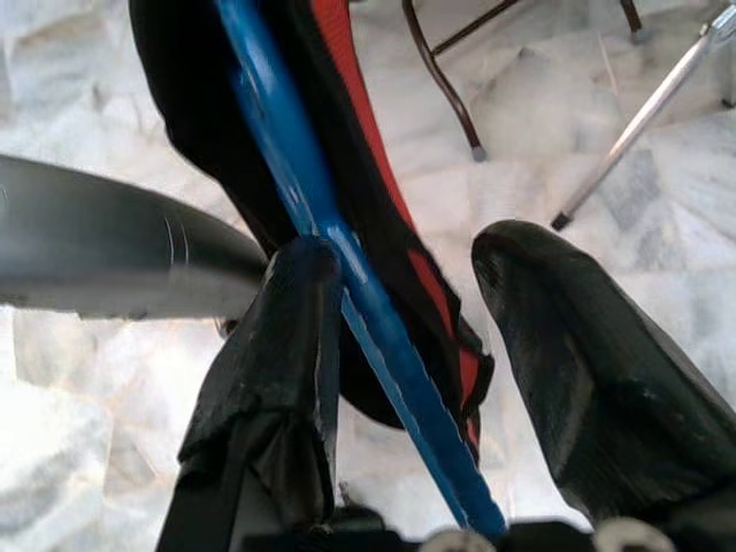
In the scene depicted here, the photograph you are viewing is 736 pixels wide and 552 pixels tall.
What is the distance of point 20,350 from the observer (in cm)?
97.8

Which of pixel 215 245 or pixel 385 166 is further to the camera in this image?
pixel 215 245

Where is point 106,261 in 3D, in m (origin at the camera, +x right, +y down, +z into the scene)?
(-0.159, -0.004, 0.276)

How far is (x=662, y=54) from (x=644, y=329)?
1.020 metres

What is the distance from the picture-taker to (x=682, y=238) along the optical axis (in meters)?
0.742

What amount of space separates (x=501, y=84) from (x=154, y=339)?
0.840 m

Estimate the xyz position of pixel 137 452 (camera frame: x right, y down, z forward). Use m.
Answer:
(-0.417, 0.326, 0.818)

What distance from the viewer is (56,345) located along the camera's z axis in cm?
96.5

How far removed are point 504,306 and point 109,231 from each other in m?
0.264

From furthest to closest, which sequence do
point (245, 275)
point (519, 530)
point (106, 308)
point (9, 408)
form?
point (9, 408) → point (245, 275) → point (106, 308) → point (519, 530)

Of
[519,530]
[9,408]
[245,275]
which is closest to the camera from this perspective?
[519,530]

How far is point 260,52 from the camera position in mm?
93

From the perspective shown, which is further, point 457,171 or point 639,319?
point 457,171

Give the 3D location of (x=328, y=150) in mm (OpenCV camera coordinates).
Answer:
(-9, -25, 98)

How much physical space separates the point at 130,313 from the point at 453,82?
807 millimetres

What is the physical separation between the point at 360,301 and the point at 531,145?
2.694 feet

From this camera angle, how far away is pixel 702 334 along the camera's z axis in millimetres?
683

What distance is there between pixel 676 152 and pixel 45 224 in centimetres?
90.2

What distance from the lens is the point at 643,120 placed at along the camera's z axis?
0.690m

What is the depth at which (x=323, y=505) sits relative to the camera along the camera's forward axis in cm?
7.1

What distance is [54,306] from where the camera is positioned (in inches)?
10.78

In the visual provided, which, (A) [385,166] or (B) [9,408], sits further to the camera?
(B) [9,408]

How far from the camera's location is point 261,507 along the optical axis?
6.5cm
